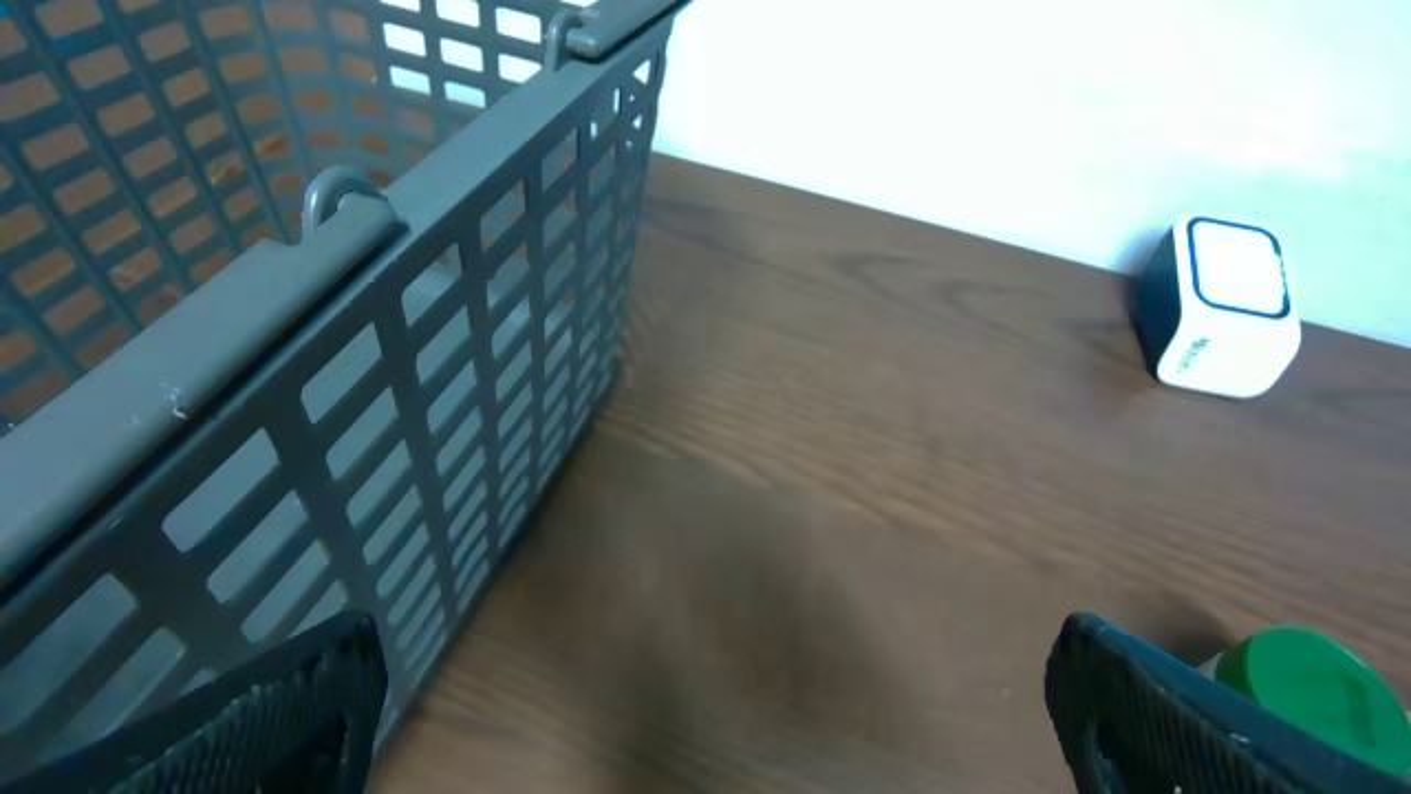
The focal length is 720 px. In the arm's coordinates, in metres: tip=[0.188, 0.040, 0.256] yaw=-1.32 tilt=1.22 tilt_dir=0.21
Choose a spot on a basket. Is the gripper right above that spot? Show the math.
Basket: pixel (287, 470)
Going straight down, the gripper lands: below the image
Offset right in the image ~ -0.088 m
Offset up in the image ~ 0.055 m
Image right, in the arm's axes = (cos(yaw), sin(yaw)) = (cos(-1.32), sin(-1.32)) = (0.248, -0.969)
Image up, in the arm's axes = (-sin(yaw), cos(yaw)) = (0.969, 0.248)
Move = offset right * image right + offset up * image up = -0.088 * (0.248, -0.969) + 0.055 * (0.969, 0.248) = (0.031, 0.099) m
Goal = tip + move = (0.188, 0.040) + (0.031, 0.099) = (0.219, 0.139) m
Distance to move = sqrt(0.031**2 + 0.099**2) = 0.104 m
Lined up (within 0.02 m)? 0.104 >= 0.02, so no
